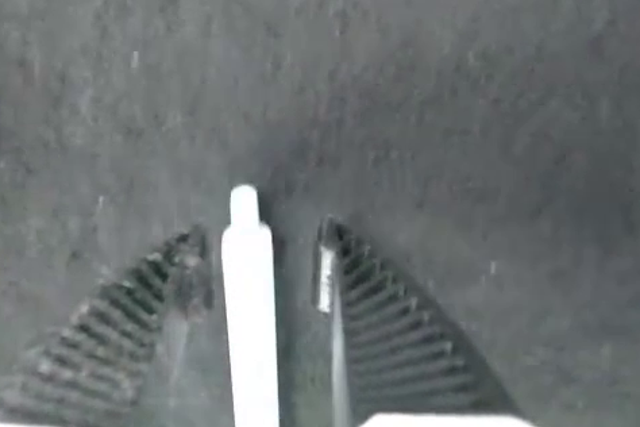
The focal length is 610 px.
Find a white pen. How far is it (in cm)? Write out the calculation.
Location: (251, 319)
Edges: (228, 341), (276, 339)
Span in the image = sqrt((276 - 228)^2 + (341 - 339)^2) = 48 px
Actual span ≈ 1.0 cm
Distance from the camera = focal length * actual span / span in the image = 610 * 1.0 / 48 = 12.7 cm
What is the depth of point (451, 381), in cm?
8.7
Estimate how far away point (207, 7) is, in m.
0.120
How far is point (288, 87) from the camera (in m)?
0.125
